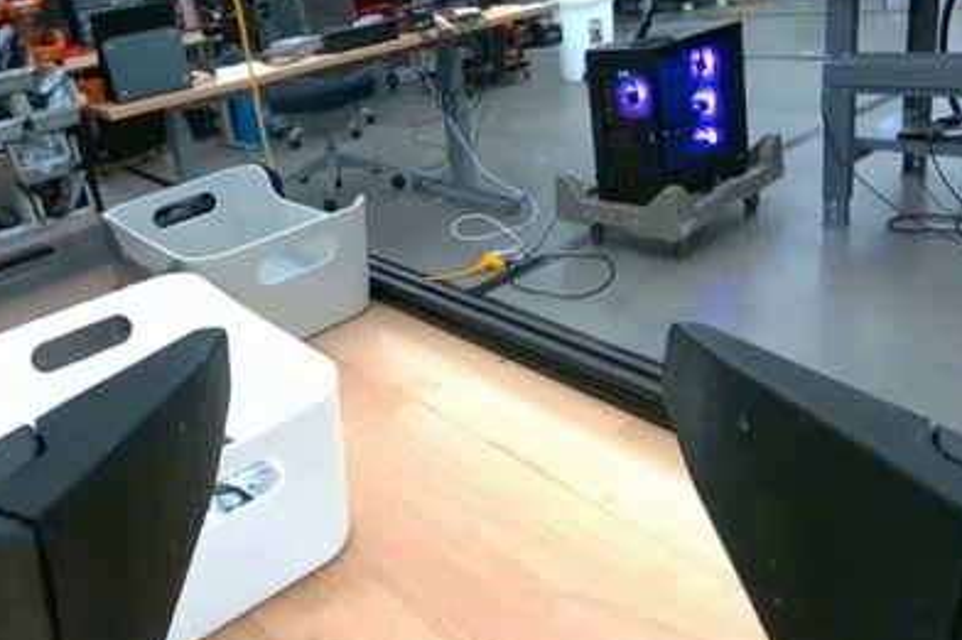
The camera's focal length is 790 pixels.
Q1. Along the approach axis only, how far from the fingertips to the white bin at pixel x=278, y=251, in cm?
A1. 38.3

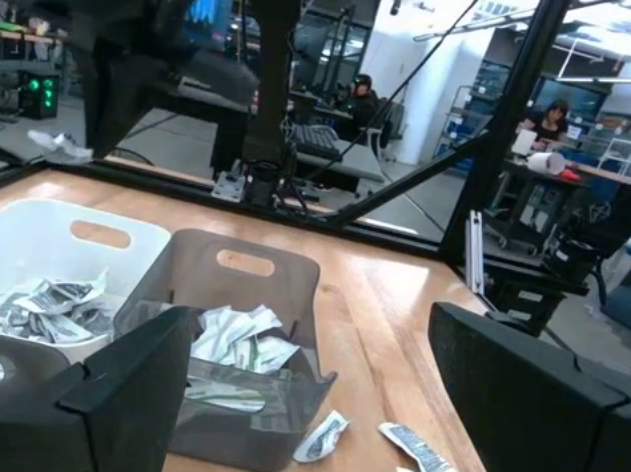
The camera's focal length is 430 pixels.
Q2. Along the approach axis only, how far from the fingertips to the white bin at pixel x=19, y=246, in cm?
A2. 26.1

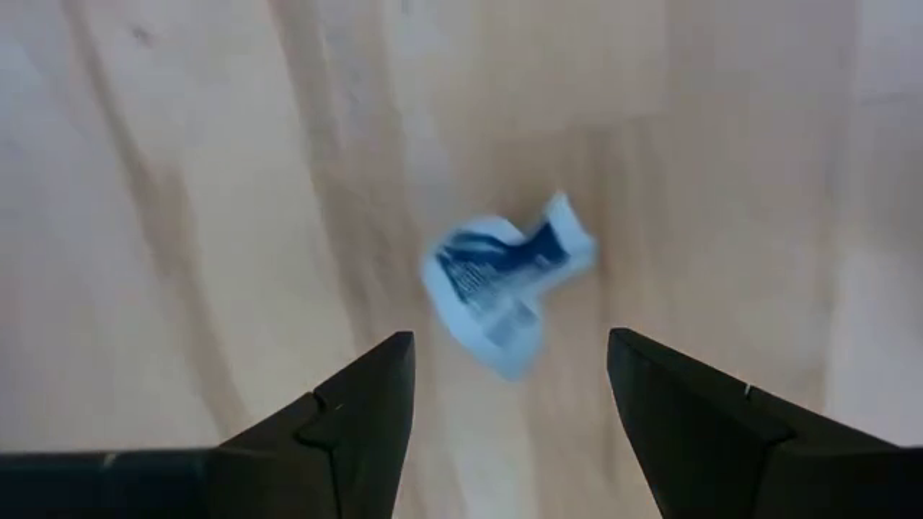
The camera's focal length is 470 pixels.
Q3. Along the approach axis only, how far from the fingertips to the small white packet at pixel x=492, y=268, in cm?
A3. 1.8

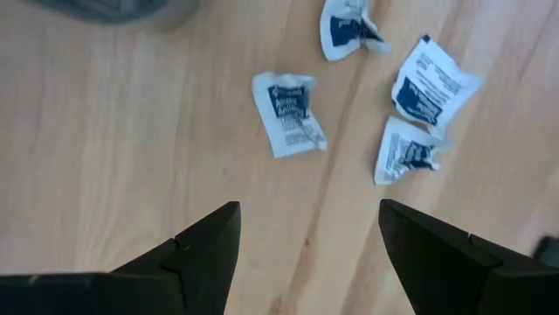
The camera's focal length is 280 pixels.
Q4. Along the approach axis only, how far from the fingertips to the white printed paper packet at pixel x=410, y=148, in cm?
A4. 7.9

